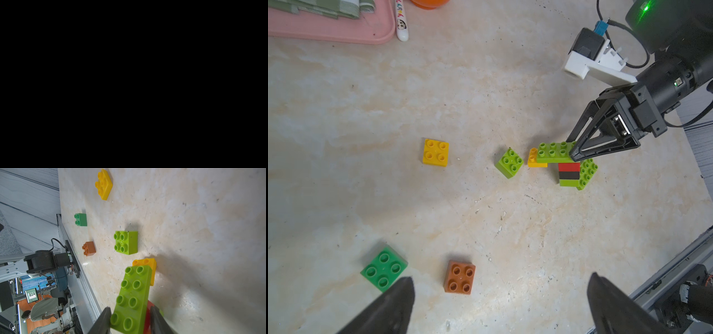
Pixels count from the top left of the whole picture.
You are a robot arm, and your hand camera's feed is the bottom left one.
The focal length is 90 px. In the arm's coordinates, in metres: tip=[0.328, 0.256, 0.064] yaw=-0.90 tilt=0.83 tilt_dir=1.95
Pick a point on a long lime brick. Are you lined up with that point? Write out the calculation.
Long lime brick: at (133, 297)
Going straight down, the gripper lands at: (131, 309)
Gap right in the picture: about 0.005 m
Gap up in the picture: about 0.016 m
Picture right, in the arm's axes = (cos(yaw), sin(yaw)) = (cos(-0.90), sin(-0.90)) = (0.622, -0.783)
Picture up, in the arm's axes = (-sin(yaw), cos(yaw)) = (0.783, 0.622)
Move = gap right * picture right + gap up * picture up = 0.005 * (0.622, -0.783) + 0.016 * (0.783, 0.622) = (0.016, 0.006) m
Target = tip + move = (0.328, 0.256) + (0.016, 0.006) = (0.344, 0.262) m
Distance to move = sqrt(0.016^2 + 0.006^2) = 0.017 m
Lined up (within 0.02 m)? 0.017 < 0.02, so yes
